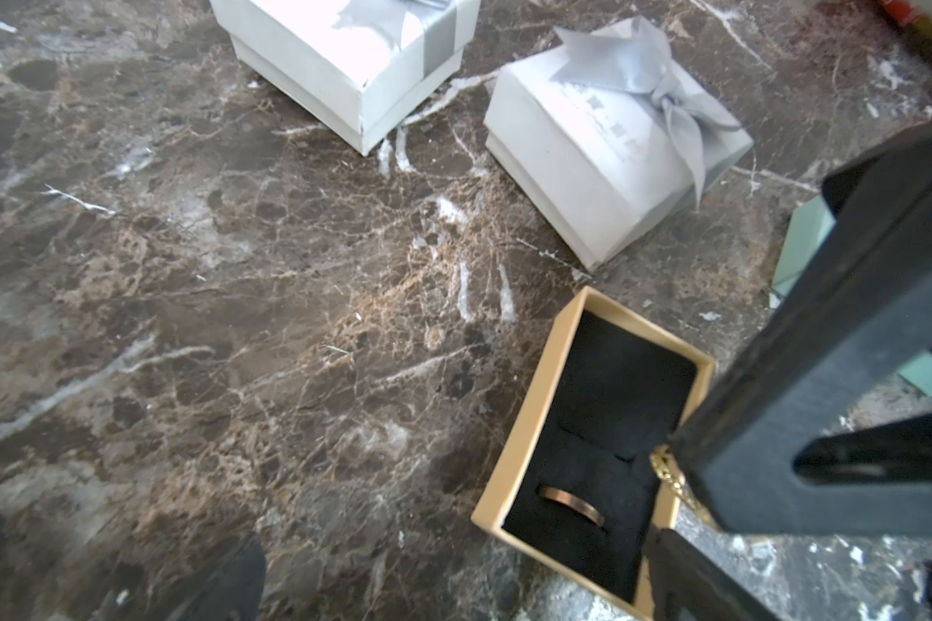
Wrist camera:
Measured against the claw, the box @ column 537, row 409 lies right.
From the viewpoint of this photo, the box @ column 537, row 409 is 12 centimeters away.
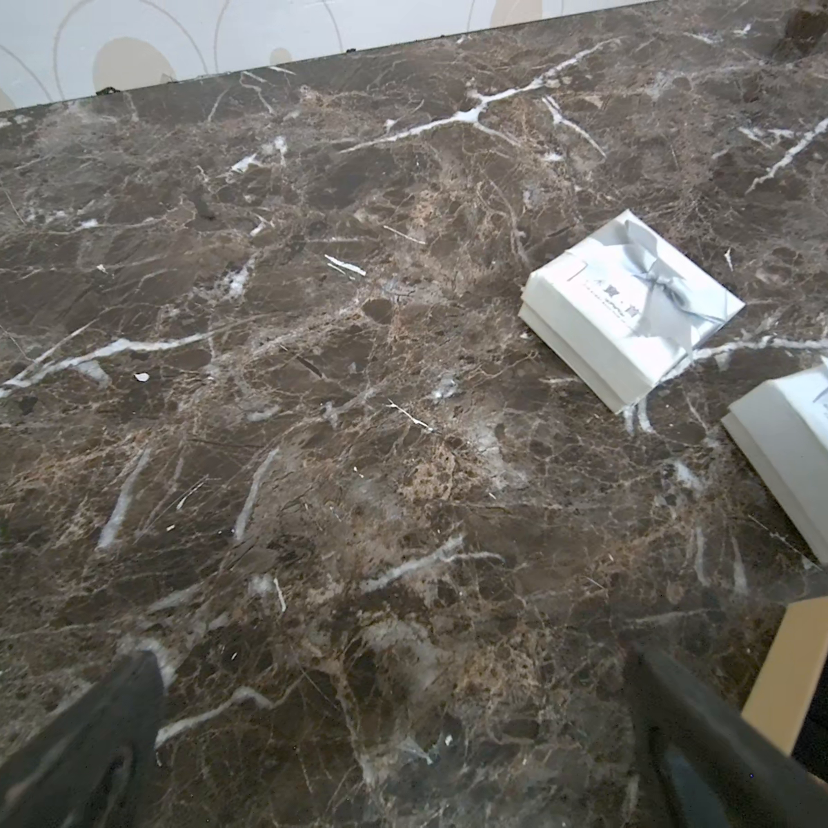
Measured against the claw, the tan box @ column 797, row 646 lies right.
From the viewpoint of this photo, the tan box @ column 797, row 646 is 18 centimeters away.
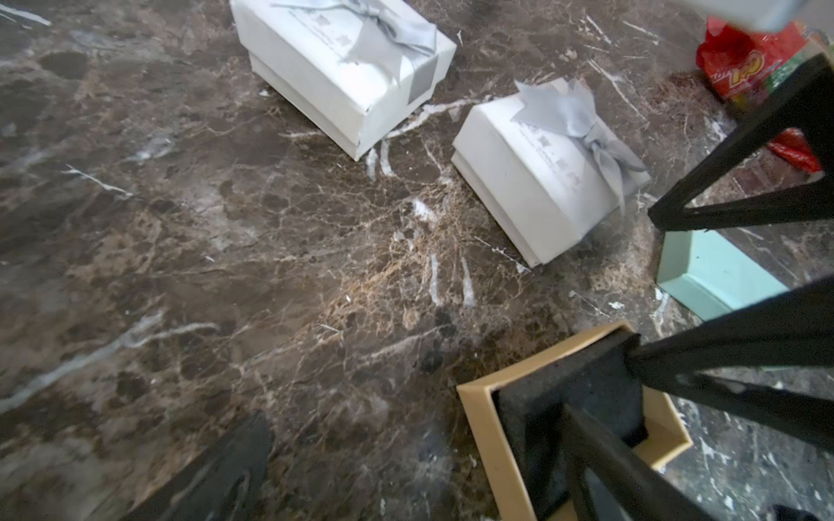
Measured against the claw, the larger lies left.
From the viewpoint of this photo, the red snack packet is 28 centimeters away.
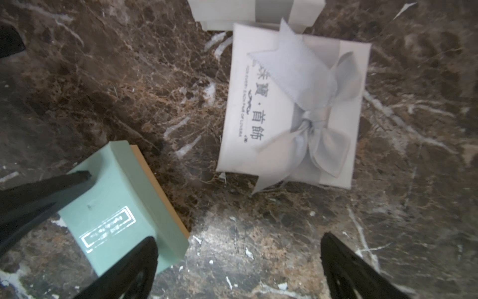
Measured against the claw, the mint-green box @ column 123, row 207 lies left.
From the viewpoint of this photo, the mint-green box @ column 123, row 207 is 10 centimeters away.
